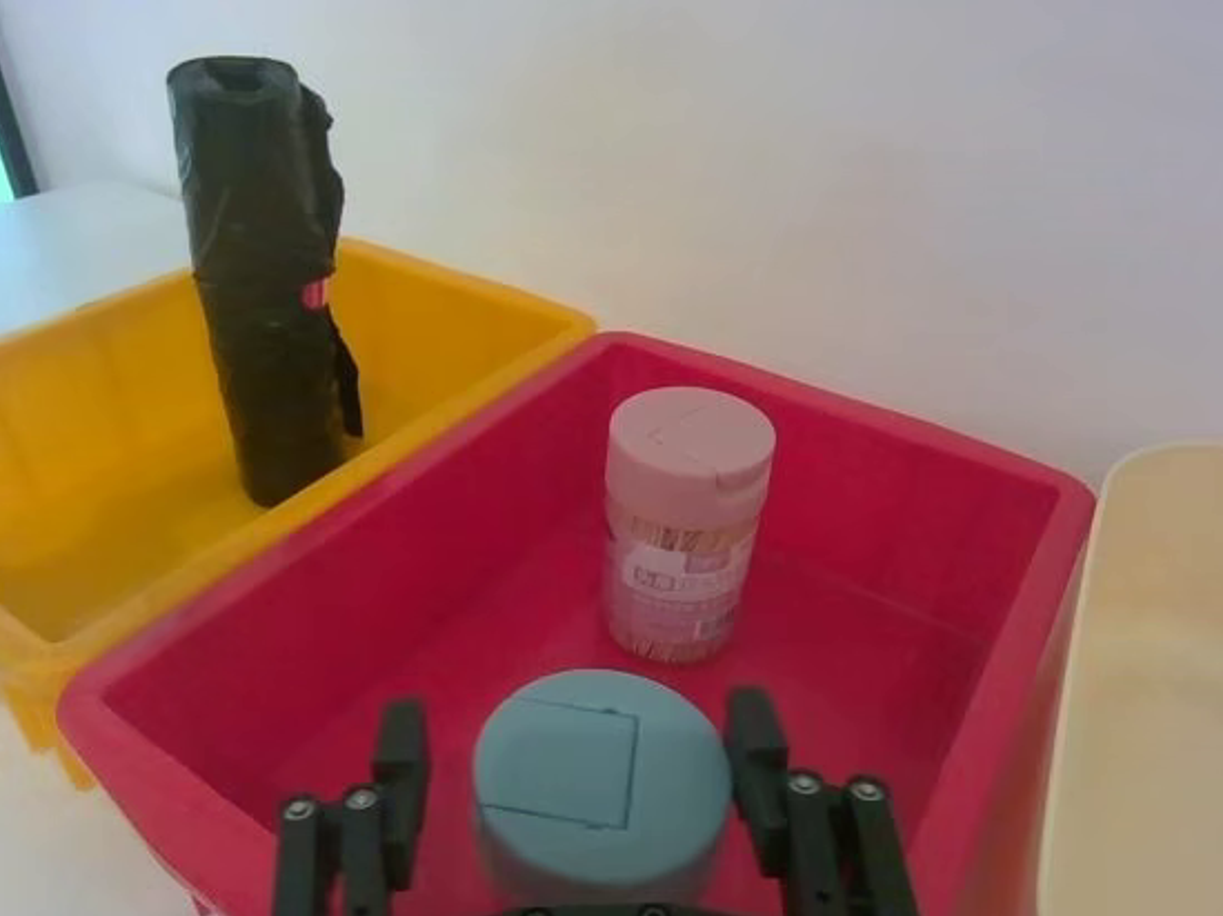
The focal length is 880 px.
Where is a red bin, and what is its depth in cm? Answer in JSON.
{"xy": [872, 623], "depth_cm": 30.9}
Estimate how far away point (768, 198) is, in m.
0.366
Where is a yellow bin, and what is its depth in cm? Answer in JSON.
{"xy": [27, 468], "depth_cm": 34.5}
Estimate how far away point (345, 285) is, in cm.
41.0
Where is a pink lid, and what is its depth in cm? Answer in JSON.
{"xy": [690, 450], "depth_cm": 25.3}
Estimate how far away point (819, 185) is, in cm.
35.1
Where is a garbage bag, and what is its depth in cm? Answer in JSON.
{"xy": [261, 267], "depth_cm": 29.5}
